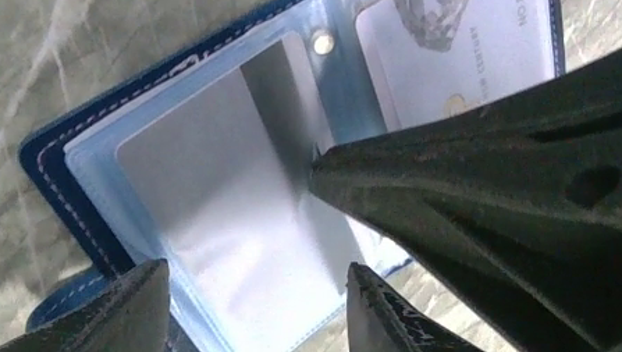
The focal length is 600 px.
Prompt: Calculate the distance from the spot at pixel <558, 164> to the spot at pixel <338, 92>. Measure in centimetres.
Response: 6.8cm

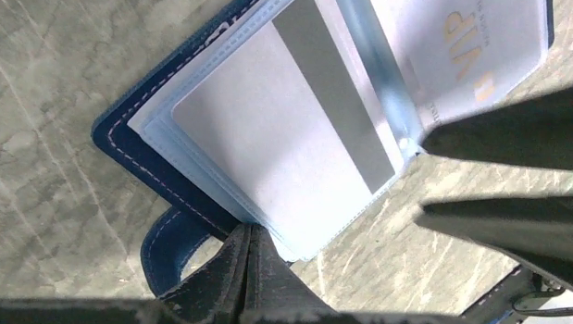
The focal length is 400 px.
Prompt: Calculate the distance from the spot at pixel <7, 219> to the spot at pixel <407, 224>. Measure in centimetres.
Response: 17.6cm

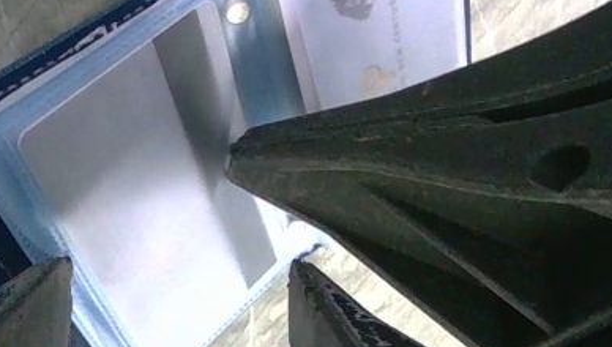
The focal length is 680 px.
Prompt: Calculate the distance from the spot at pixel <16, 161> to the spot at pixel <16, 216>. Measure in centimetres.
Response: 1.2cm

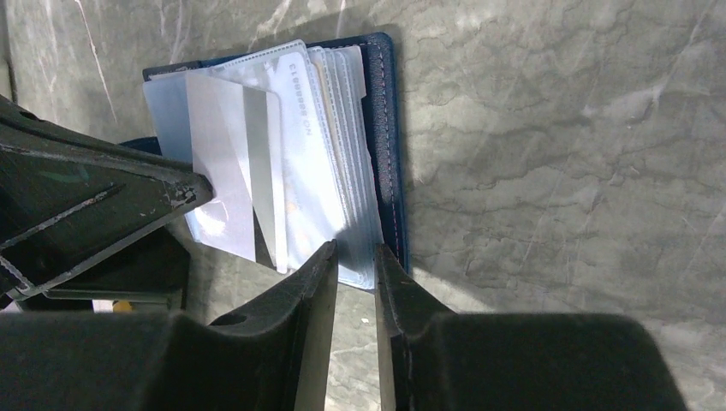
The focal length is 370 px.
Prompt: Calculate the distance from the spot at pixel <15, 280> to the spot at pixel <440, 24>. Measure in centimetres.
Response: 18.9cm

